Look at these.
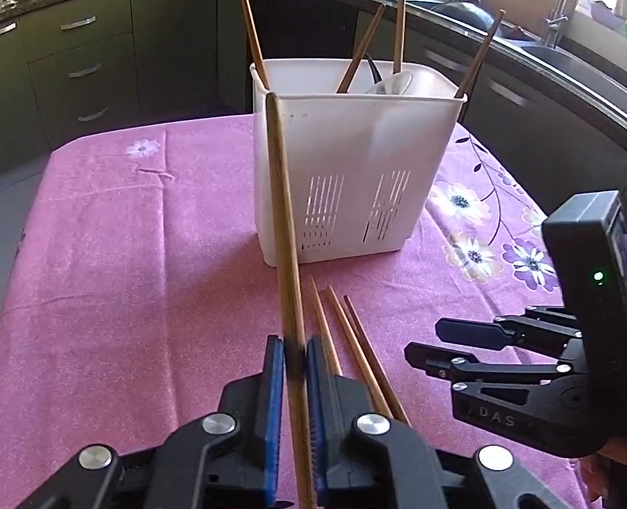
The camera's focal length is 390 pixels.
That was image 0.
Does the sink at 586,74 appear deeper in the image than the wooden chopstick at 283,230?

yes

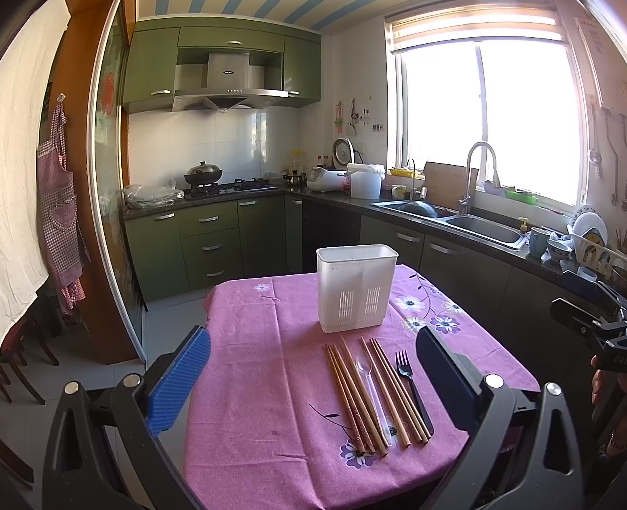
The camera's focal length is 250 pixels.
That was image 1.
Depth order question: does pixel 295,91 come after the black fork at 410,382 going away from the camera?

yes

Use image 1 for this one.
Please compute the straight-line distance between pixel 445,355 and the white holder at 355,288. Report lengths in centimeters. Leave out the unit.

35

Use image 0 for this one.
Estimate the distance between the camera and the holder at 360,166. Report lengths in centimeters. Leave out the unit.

26

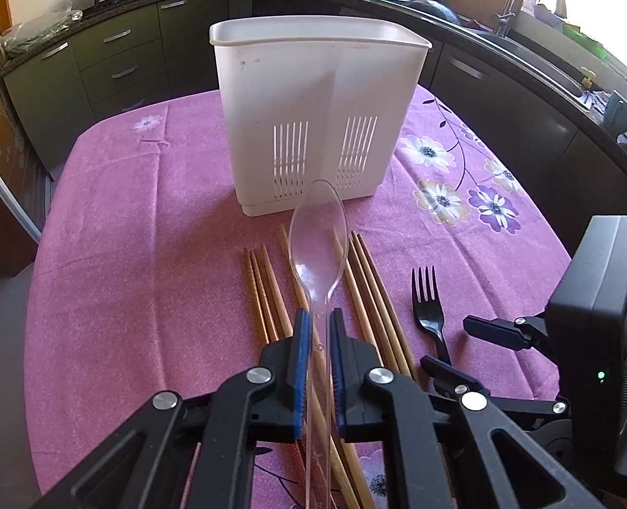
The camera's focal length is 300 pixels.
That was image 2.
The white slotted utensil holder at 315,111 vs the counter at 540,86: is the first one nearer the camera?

yes

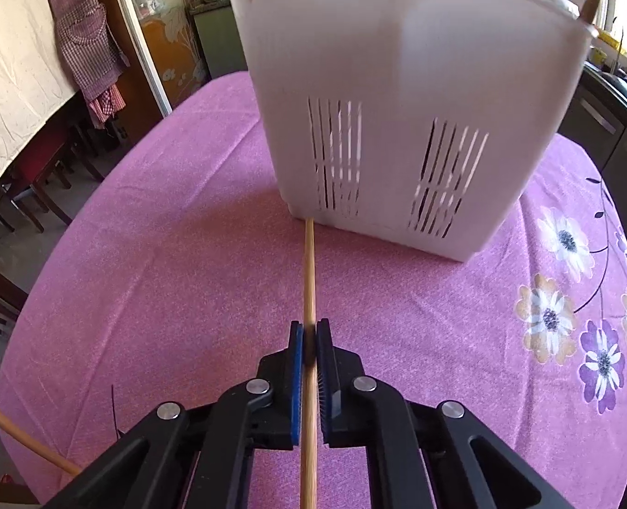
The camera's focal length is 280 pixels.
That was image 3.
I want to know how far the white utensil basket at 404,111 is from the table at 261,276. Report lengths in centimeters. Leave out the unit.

12

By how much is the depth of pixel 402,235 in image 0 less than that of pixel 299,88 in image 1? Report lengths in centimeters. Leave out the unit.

153

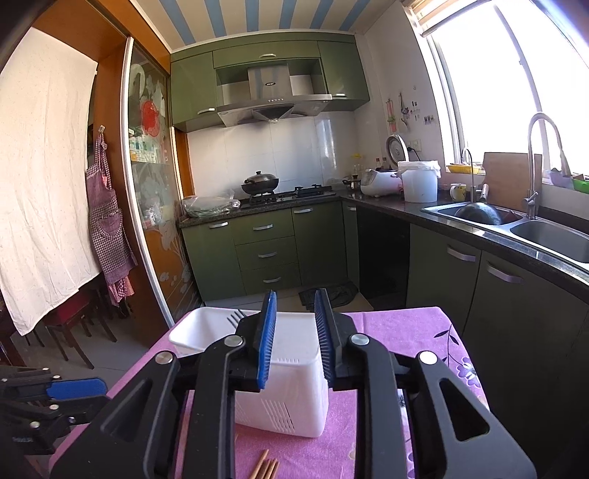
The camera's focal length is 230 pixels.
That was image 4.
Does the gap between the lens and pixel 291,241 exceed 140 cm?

yes

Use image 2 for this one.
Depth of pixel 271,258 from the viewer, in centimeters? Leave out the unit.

24

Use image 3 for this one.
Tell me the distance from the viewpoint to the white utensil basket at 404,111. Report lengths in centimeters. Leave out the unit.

10

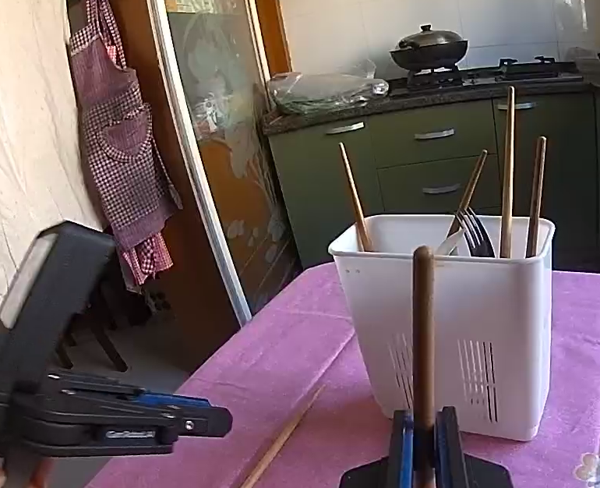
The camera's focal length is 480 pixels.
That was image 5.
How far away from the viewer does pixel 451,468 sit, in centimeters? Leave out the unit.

8

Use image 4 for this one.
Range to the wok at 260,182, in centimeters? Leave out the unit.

175

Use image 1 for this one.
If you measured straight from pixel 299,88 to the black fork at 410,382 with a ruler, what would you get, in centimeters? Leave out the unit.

230

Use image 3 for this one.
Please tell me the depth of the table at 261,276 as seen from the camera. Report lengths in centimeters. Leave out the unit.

17

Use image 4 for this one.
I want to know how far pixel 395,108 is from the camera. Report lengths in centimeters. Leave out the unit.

146

